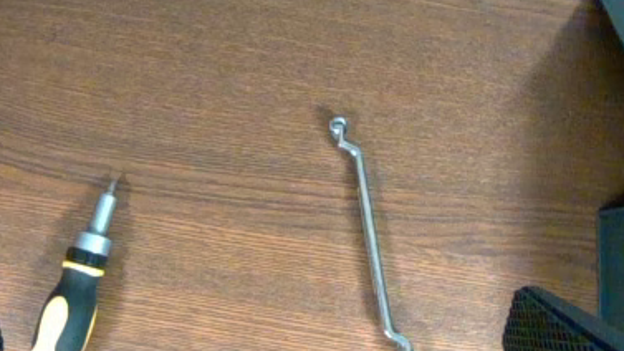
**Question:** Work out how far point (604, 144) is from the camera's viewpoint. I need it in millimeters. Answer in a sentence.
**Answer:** Looking through the camera, point (604, 144) is about 385 mm away.

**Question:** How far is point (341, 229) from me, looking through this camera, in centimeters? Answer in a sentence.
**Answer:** From the lens, point (341, 229) is about 35.1 cm away.

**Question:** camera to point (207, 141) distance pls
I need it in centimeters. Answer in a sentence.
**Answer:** The range from the camera to point (207, 141) is 34.8 cm.

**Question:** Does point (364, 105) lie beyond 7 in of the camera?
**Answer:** Yes

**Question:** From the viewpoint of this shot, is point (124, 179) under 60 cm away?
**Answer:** Yes

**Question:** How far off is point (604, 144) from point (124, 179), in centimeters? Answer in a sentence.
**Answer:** distance from point (124, 179) to point (604, 144) is roughly 32.3 cm

